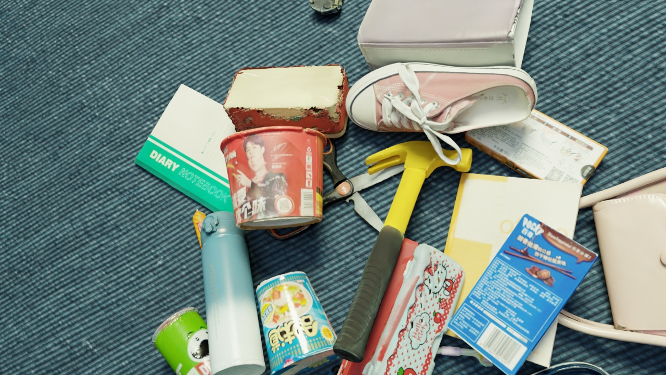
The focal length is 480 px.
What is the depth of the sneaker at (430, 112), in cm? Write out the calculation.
Opposite edges: (345, 99), (533, 108)
Physical size across the view: about 22.9 cm
Apparent size = sqrt((533 - 345)^2 + (108 - 99)^2) = 188 px
Distance from the camera = focal length * physical size / apparent size = 480 * 22.9 / 188 = 58.5 cm
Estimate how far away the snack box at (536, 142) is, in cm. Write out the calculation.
Opposite edges: (478, 128), (584, 184)
Physical size across the view: about 15.1 cm
Apparent size = sqrt((584 - 478)^2 + (184 - 128)^2) = 120 px
Distance from the camera = focal length * physical size / apparent size = 480 * 15.1 / 120 = 60.4 cm
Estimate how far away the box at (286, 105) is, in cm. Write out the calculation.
Opposite edges: (223, 104), (346, 111)
Physical size across the view: about 17.3 cm
Apparent size = sqrt((346 - 223)^2 + (111 - 104)^2) = 123 px
Distance from the camera = focal length * physical size / apparent size = 480 * 17.3 / 123 = 67.5 cm
